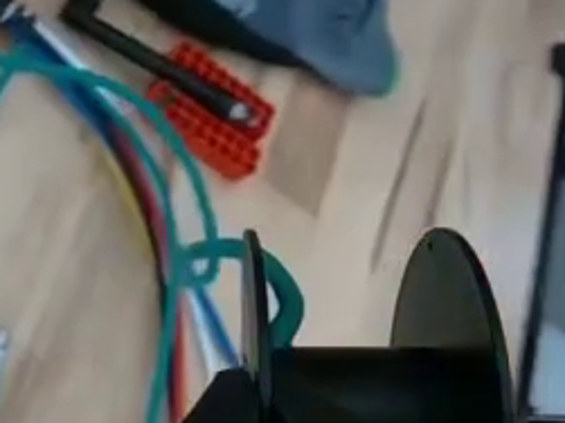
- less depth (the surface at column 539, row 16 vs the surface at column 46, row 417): The surface at column 46, row 417
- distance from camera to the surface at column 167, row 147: 360 mm
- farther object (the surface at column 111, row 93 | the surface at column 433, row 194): The surface at column 433, row 194
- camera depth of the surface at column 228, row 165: 372 mm
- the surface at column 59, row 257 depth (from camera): 310 mm
